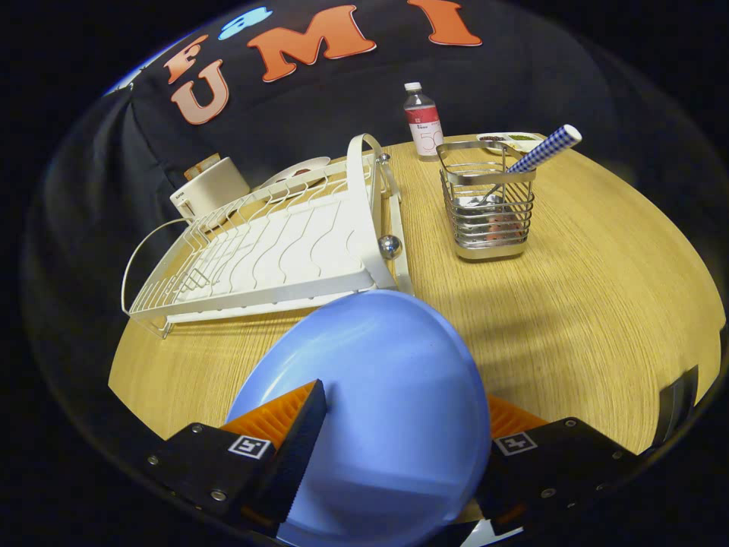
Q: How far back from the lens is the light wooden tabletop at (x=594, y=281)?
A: 5.8 inches.
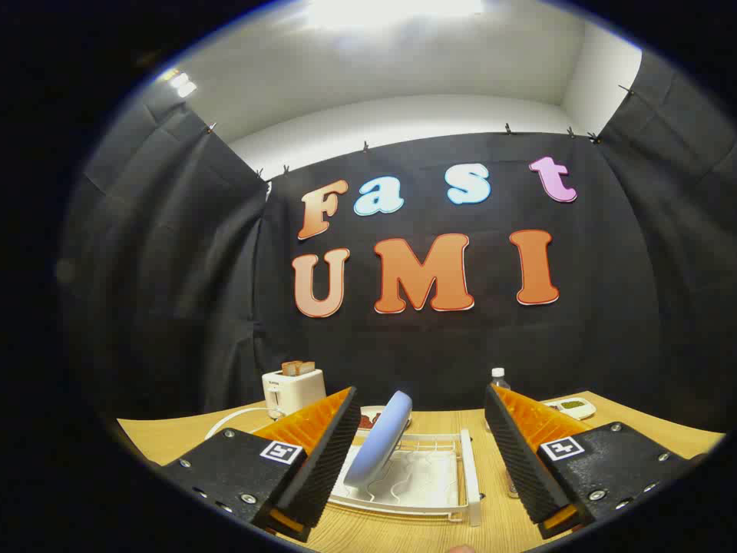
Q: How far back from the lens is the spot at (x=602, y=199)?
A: 25.4 inches.
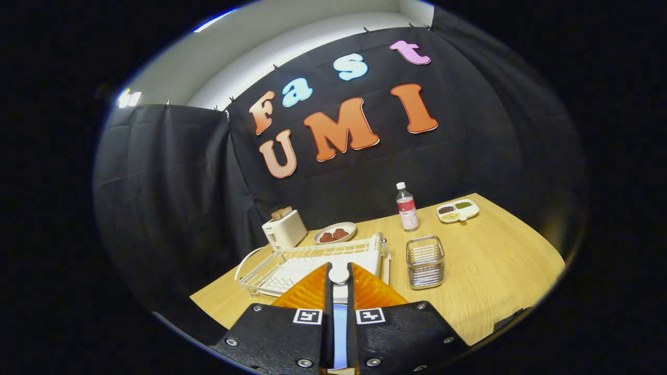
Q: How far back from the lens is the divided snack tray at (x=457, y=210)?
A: 19.8 inches.
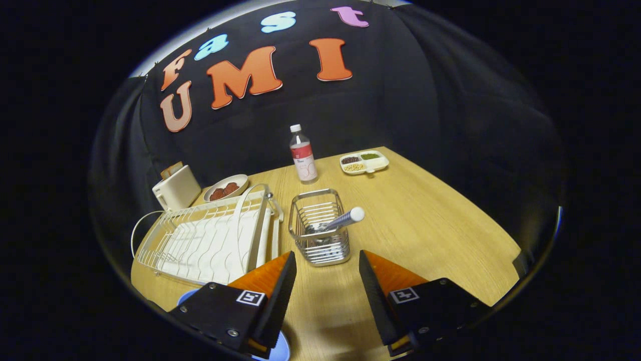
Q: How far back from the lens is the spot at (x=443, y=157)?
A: 25.1 inches.
